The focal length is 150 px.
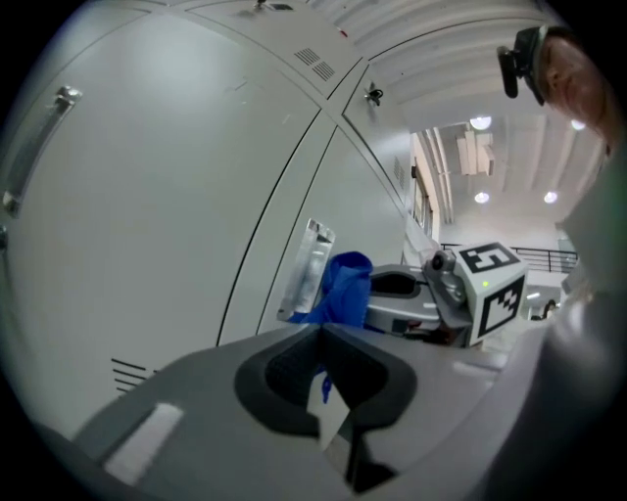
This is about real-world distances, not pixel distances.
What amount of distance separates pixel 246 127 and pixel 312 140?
0.241ft

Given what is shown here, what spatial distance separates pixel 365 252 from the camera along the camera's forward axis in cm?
22.1

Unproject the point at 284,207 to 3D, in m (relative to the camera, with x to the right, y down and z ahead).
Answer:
(-0.028, -0.039, 0.130)

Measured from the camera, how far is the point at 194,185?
8.2cm

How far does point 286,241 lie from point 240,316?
0.252 feet

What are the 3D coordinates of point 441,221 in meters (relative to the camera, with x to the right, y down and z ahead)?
(4.982, -1.135, 4.762)

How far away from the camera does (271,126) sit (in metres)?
0.11

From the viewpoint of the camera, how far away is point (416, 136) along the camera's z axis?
248.0 cm

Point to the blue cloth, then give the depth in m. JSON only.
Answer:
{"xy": [344, 286], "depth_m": 0.129}

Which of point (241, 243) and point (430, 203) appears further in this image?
point (430, 203)

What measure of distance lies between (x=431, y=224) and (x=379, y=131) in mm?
5744

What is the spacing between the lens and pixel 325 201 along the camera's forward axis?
0.530 feet

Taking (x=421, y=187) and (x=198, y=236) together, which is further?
(x=421, y=187)

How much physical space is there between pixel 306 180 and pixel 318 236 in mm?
60

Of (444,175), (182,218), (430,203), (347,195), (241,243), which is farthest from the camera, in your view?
(430,203)

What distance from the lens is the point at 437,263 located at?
136mm

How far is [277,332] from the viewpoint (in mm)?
86

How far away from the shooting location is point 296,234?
0.459 ft
